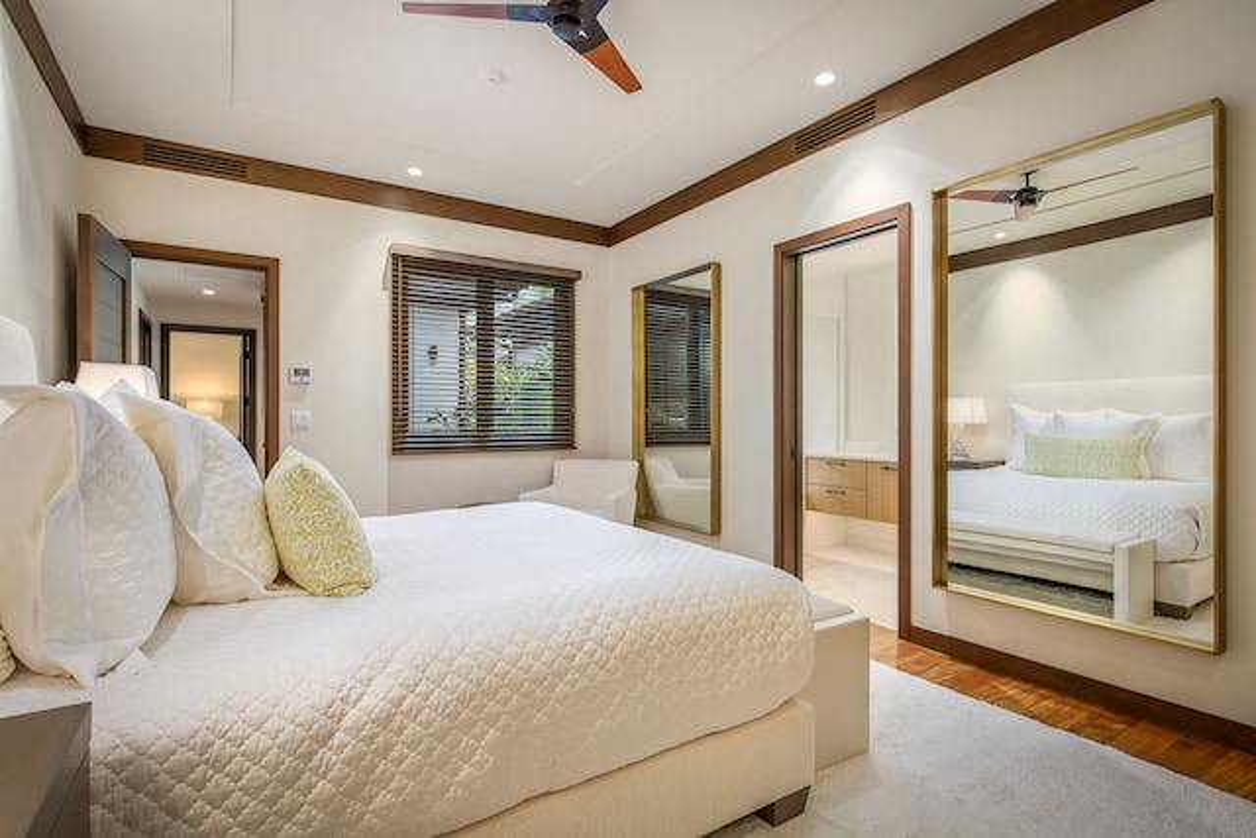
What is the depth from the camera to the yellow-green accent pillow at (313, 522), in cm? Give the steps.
Edges: (292, 447), (332, 597)
Physical size parallel to the image plane ≈ 41.2 cm
Size in pixels = √((332 - 292)² + (597 - 447)²) = 155 px
Focal length ≈ 600 px
Depth = focal length × physical size / size in pixels = 600 × 41.2 / 155 = 159.5 cm
